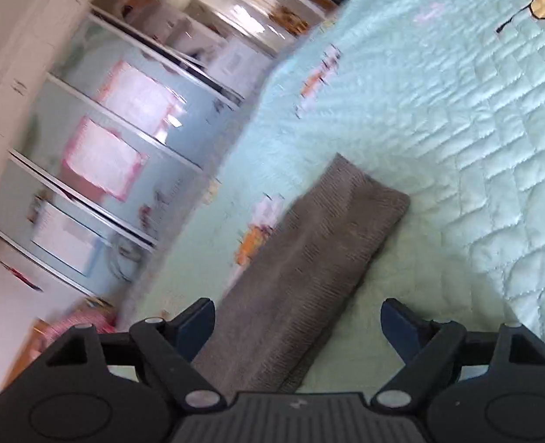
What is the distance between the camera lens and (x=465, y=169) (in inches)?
4.38

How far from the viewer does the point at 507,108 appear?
105 mm

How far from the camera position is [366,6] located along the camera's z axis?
392 millimetres

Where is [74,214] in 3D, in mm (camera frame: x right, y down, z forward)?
(-1593, -59, 2263)

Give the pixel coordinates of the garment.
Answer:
(311,265)

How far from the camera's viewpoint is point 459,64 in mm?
147

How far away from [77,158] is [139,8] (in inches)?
49.77

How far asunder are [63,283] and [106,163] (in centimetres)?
109.7

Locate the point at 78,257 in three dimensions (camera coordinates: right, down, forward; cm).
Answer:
(-163.0, 28.8, 236.3)

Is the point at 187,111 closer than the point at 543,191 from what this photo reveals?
No

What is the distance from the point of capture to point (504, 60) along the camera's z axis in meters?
0.116

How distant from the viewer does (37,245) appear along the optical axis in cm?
224.2

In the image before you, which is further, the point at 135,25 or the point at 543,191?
the point at 135,25

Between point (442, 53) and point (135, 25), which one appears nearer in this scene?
point (442, 53)

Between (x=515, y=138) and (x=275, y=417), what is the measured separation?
0.406 ft

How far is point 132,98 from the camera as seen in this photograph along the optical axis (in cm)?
214.3

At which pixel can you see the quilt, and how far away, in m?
(517, 139), 0.095 m

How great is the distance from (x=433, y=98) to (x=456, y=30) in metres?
0.074

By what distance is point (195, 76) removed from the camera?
219.6 centimetres
